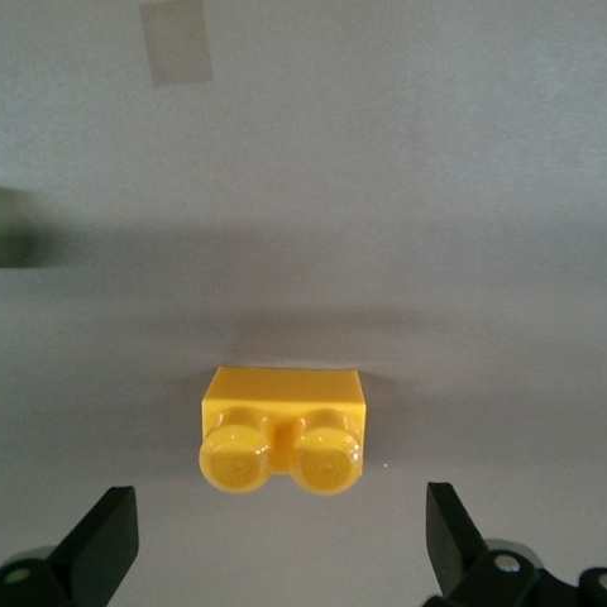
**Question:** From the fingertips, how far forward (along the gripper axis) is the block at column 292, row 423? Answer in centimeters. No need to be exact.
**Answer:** 3 cm

